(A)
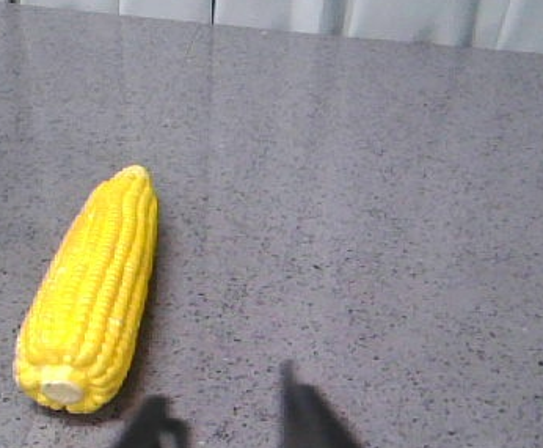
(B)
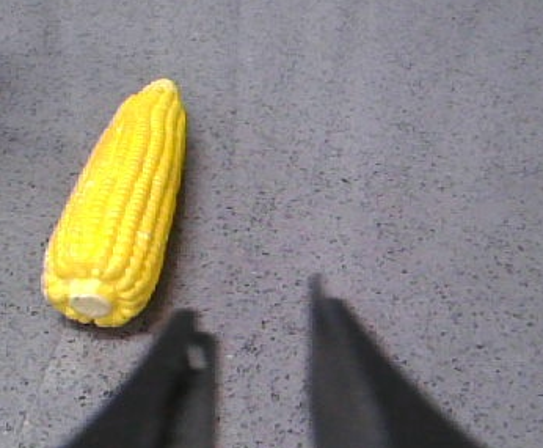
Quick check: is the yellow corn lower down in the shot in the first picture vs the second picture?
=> Yes.
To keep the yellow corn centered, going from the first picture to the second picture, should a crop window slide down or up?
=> Up.
